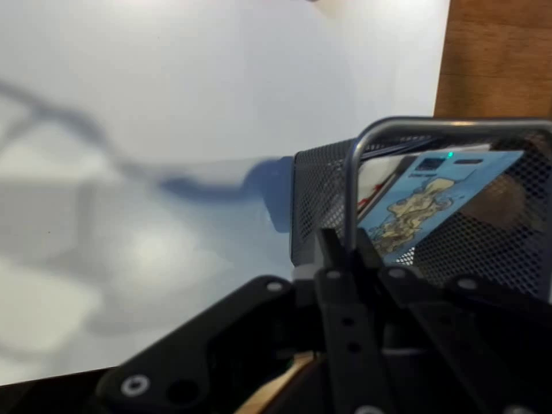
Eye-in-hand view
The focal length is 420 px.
As far as I can tell, the spot at pixel (101, 222) is ten inches from the camera.
The photo places the spot at pixel (104, 256) at a depth of ten inches.
The distance from the camera to the spot at pixel (149, 369) is three inches.
Straight-line distance, the spot at pixel (142, 388) to the spot at pixel (101, 222): seven inches.
Between the spot at pixel (142, 388) and the spot at pixel (123, 142), the one that comes first in depth is the spot at pixel (142, 388).
Seen from the camera, the spot at pixel (121, 334) lies at a depth of ten inches.
Seen from the camera, the spot at pixel (229, 325) lies at a depth of four inches.
